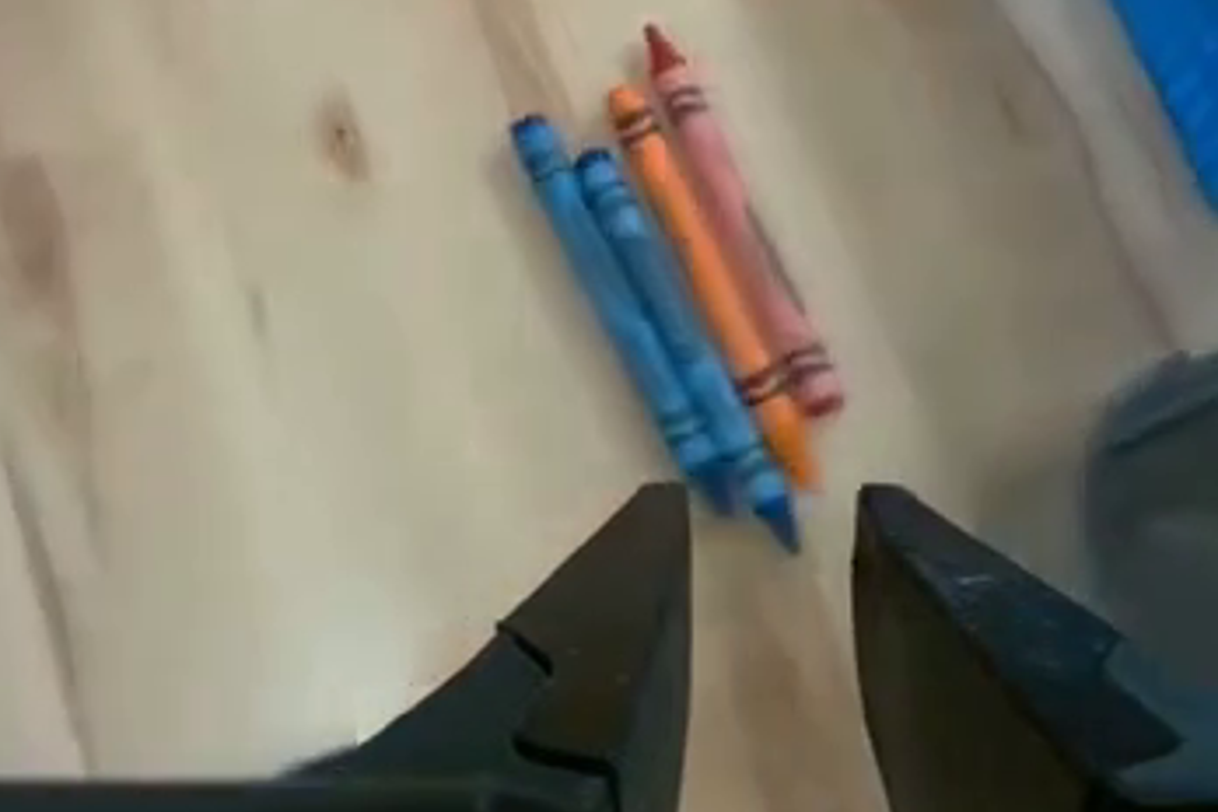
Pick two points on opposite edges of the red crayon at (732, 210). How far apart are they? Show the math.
Real size ≈ 9.0 cm
Edge pixels: (647, 30), (828, 413)
Size in pixels = √((828 − 647)² + (413 − 30)²) = 424 px
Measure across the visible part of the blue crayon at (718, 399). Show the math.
Real size ≈ 9.0 cm
Edge pixels: (588, 152), (797, 549)
Size in pixels = √((797 − 588)² + (549 − 152)²) = 449 px
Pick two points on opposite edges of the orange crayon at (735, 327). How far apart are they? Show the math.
Real size ≈ 9.0 cm
Edge pixels: (621, 89), (810, 484)
Size in pixels = √((810 − 621)² + (484 − 89)²) = 438 px
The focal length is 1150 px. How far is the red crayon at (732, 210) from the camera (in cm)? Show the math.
Distance = focal length × real size / size in pixels = 1150 × 9.0 / 424 = 24.4 cm
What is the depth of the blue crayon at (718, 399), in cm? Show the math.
Distance = focal length × real size / size in pixels = 1150 × 9.0 / 449 = 23.1 cm
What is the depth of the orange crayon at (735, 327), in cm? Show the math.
Distance = focal length × real size / size in pixels = 1150 × 9.0 / 438 = 23.6 cm
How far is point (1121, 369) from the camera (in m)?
0.234
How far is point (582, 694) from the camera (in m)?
0.066
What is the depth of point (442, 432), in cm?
22.7
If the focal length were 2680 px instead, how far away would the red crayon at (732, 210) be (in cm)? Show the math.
Distance = focal length × real size / size in pixels = 2680 × 9.0 / 424 = 56.9 cm
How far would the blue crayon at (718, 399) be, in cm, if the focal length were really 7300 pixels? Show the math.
Distance = focal length × real size / size in pixels = 7300 × 9.0 / 449 = 146.3 cm
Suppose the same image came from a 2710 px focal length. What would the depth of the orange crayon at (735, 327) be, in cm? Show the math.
Distance = focal length × real size / size in pixels = 2710 × 9.0 / 438 = 55.7 cm
